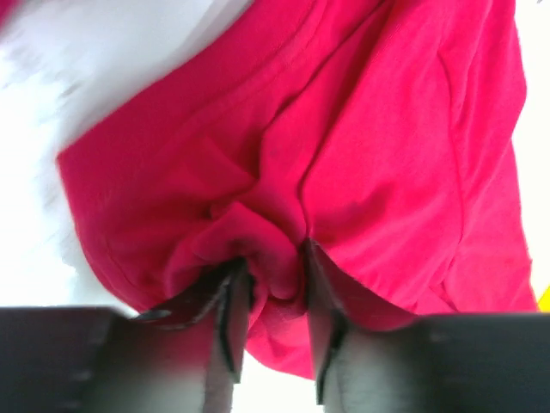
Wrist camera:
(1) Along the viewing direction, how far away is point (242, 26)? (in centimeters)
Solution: 10.5 cm
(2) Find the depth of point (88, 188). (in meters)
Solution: 0.100 m
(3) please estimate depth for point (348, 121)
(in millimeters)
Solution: 135 mm
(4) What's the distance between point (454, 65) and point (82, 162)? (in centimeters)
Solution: 16.2 cm
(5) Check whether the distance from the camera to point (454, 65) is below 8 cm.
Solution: No
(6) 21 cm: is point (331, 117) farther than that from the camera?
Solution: No
